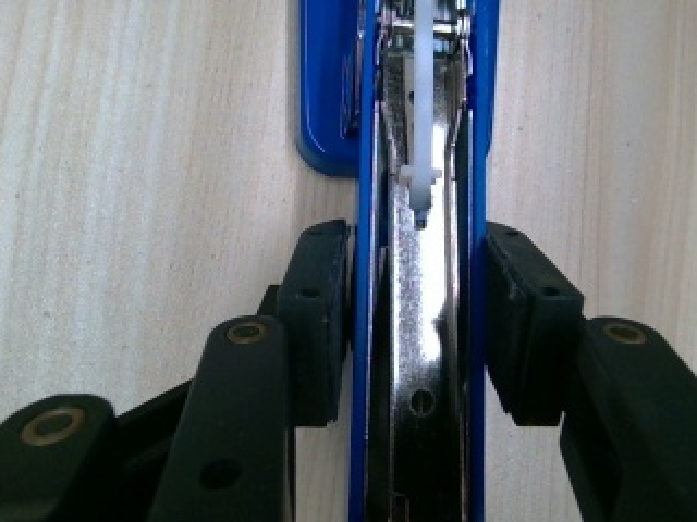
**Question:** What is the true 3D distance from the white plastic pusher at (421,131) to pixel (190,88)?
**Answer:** 6.8 centimeters

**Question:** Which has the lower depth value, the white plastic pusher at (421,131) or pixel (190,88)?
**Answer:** the white plastic pusher at (421,131)

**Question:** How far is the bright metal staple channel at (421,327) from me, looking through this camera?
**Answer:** 8.4 centimeters

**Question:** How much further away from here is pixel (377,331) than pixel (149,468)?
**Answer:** 2.1 centimeters

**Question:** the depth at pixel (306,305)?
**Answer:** 7.3 centimeters

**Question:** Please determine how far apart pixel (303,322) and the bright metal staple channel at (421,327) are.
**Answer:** 2.2 centimeters

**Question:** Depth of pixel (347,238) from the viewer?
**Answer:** 9.6 centimeters

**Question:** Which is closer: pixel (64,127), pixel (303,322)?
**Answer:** pixel (303,322)

